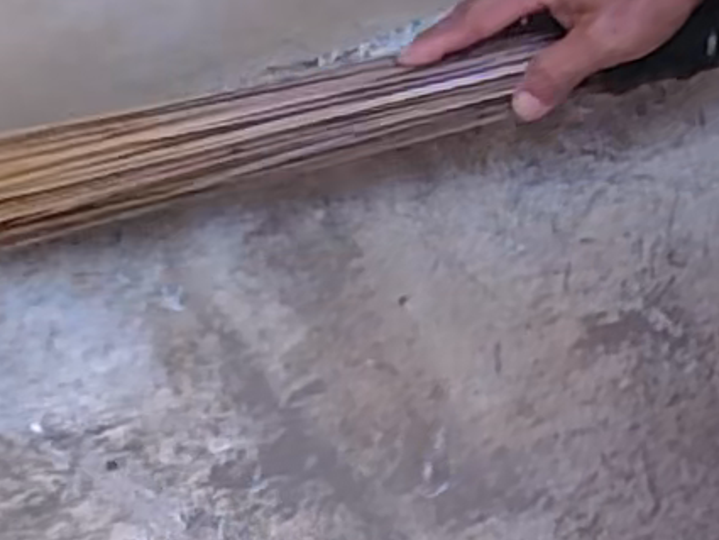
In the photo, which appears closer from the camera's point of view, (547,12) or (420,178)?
(547,12)

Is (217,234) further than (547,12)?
Yes

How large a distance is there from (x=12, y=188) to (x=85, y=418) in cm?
11.6

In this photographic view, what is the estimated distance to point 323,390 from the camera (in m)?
0.542

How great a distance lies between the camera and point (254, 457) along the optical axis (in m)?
0.527

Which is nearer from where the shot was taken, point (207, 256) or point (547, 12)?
point (547, 12)

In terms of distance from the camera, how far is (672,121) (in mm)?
606

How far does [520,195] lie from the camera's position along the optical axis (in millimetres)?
588

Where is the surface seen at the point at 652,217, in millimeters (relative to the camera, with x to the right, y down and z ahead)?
(163, -29, 578)

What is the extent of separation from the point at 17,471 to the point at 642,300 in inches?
12.78

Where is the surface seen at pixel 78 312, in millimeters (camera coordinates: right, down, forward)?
(-143, 22, 564)

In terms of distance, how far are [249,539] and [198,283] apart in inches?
5.43

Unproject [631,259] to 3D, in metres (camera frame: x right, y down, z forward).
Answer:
(0.148, -0.005, 0.568)

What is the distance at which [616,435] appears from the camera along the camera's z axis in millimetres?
524

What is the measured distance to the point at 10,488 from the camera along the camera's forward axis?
20.67 inches

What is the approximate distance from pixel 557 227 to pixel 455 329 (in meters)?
0.084

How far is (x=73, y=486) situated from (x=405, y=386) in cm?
16.6

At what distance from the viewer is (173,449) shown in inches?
20.80

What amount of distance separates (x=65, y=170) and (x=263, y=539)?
7.79 inches

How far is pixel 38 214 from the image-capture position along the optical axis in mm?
522

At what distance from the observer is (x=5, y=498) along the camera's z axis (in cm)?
52.4
